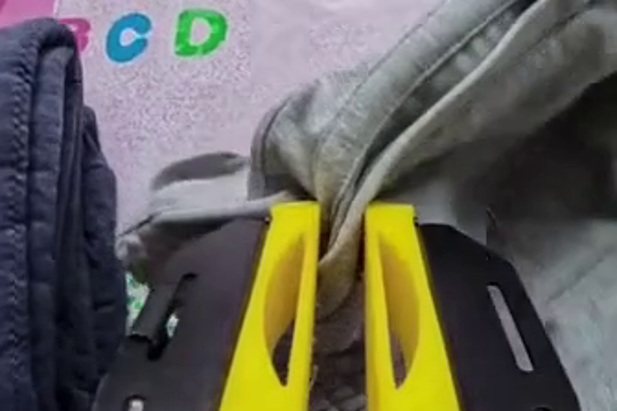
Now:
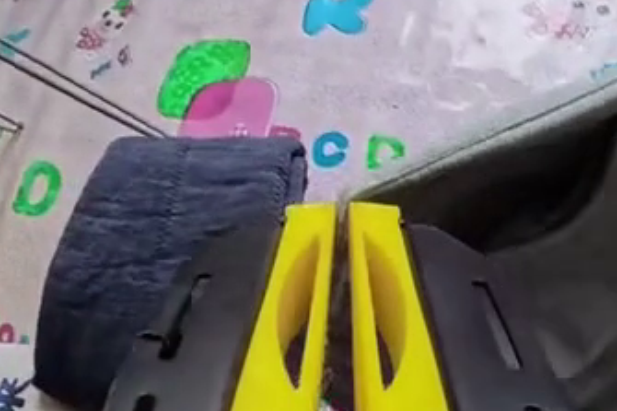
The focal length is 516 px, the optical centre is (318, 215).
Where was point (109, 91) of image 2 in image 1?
out of view
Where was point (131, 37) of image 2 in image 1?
out of view
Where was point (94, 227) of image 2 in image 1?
out of view
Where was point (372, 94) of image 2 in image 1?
out of view
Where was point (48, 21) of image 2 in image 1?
out of view
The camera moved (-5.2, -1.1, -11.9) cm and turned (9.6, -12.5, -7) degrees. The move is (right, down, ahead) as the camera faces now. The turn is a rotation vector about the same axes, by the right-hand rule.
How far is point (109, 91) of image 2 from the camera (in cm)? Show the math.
Same point in image 1: out of view, so can't triangulate
Estimated depth ≈ 61.0 cm
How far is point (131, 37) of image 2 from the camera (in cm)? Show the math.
Same point in image 1: out of view, so can't triangulate
Estimated depth ≈ 63.4 cm
